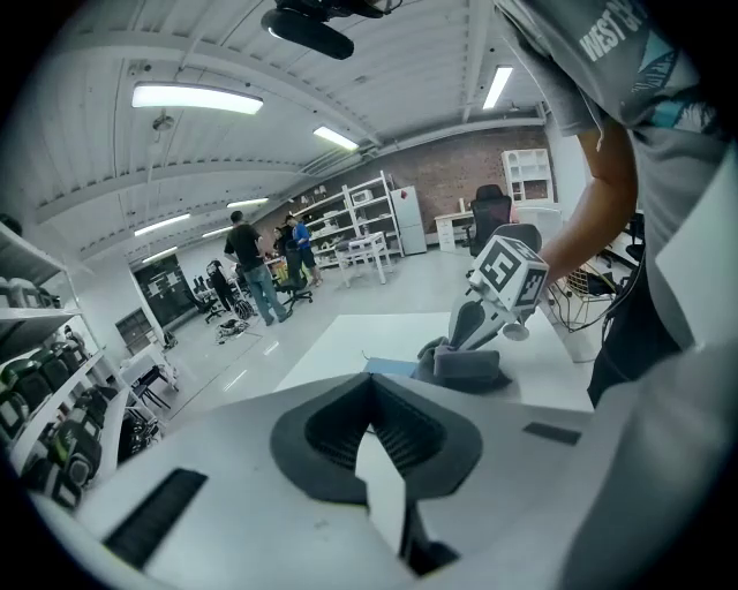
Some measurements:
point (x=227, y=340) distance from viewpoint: 2.48 m
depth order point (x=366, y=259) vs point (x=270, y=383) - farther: Point (x=366, y=259)
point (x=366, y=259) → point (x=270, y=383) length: 3.42 m
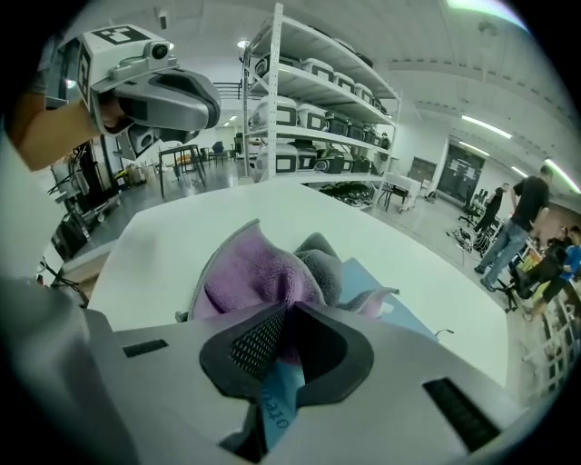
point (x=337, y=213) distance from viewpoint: 0.31 m
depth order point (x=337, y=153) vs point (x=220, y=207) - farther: Point (x=337, y=153)
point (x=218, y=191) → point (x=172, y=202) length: 0.16 m
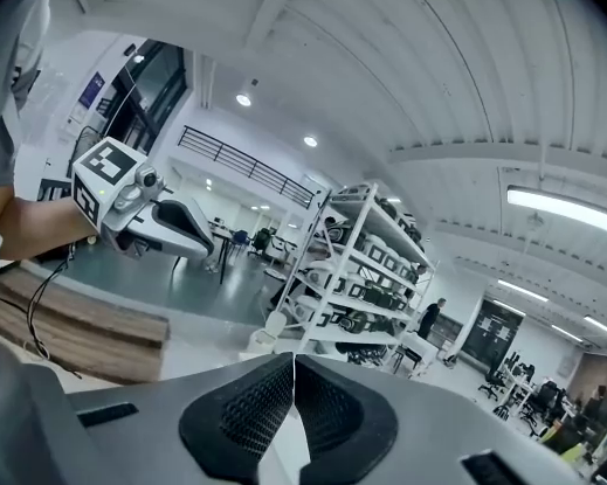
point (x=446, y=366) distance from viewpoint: 3.49 m
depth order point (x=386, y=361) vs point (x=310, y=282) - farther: Point (x=386, y=361)
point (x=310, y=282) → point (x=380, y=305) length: 1.07 m
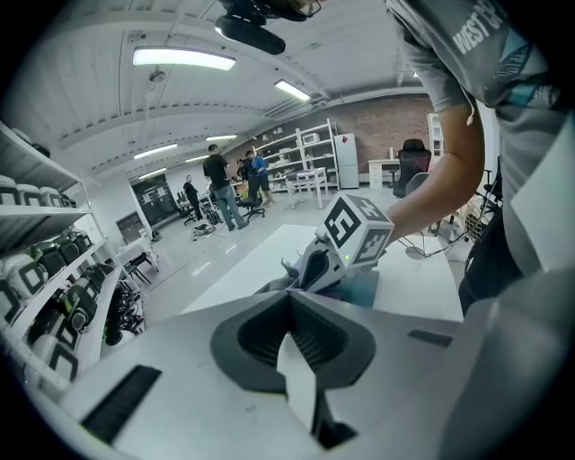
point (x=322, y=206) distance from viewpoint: 2.92 m
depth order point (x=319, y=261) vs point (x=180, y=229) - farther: Point (x=180, y=229)
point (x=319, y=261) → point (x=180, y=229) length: 5.39 m
